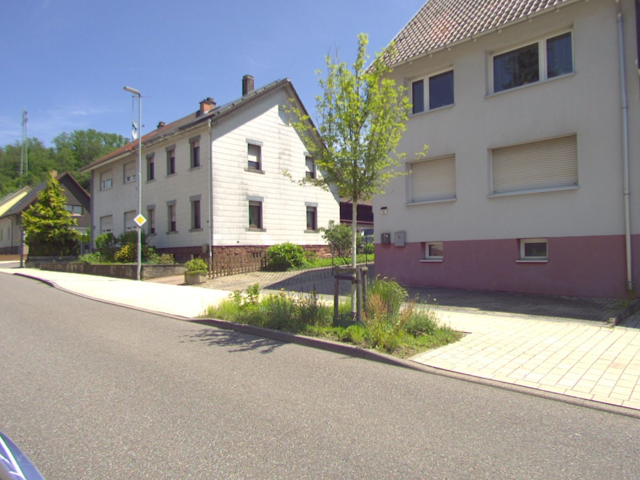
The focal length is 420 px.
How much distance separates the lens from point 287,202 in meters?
24.3

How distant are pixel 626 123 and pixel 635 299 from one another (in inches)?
151

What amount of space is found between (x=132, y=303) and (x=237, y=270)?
23.1ft

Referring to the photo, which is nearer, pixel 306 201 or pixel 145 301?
pixel 145 301

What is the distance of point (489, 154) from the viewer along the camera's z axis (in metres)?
11.5

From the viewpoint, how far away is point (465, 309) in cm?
889

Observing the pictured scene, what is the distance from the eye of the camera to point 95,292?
47.5 ft

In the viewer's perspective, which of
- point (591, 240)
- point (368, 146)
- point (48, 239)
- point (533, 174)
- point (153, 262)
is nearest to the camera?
point (368, 146)

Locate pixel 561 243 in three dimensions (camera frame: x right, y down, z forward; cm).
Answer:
(591, 9, 1009)

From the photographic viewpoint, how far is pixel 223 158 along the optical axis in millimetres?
21331

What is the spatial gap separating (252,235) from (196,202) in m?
3.30

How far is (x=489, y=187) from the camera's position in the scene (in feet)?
37.3

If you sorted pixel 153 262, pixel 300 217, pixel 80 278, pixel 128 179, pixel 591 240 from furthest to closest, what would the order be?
pixel 128 179 → pixel 300 217 → pixel 80 278 → pixel 153 262 → pixel 591 240

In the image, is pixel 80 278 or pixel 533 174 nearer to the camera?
pixel 533 174

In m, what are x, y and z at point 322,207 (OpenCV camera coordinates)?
(0.15, -1.94, 26.28)

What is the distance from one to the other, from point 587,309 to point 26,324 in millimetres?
11234

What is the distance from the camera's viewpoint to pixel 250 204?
22.7 m

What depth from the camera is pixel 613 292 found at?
9343mm

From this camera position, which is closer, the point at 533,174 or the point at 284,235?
the point at 533,174

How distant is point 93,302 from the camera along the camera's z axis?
12.2 metres

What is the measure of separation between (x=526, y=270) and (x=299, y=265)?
1015 cm

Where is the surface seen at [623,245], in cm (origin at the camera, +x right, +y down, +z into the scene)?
(684, 12, 921)

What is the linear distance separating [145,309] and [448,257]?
26.9ft
